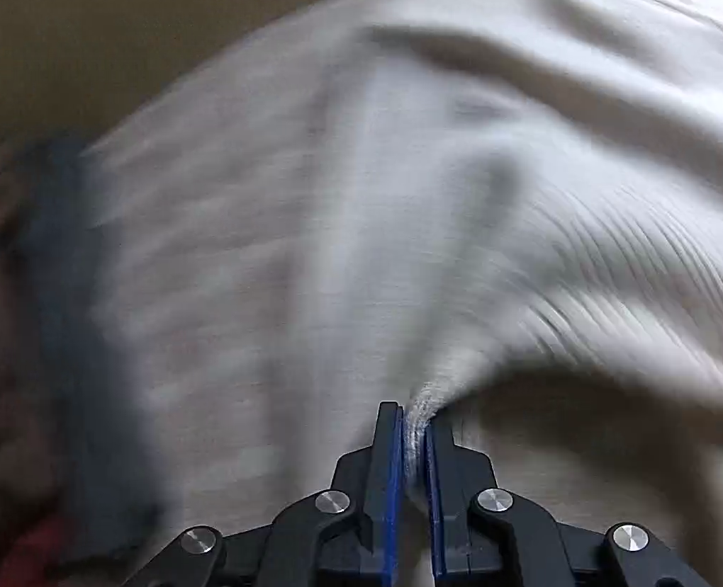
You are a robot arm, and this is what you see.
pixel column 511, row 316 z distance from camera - 0.115 metres
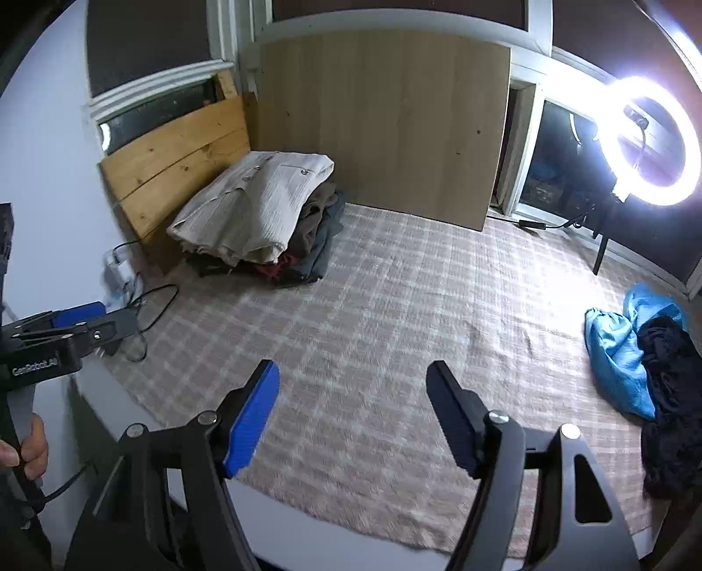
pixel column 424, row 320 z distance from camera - 0.380 metres
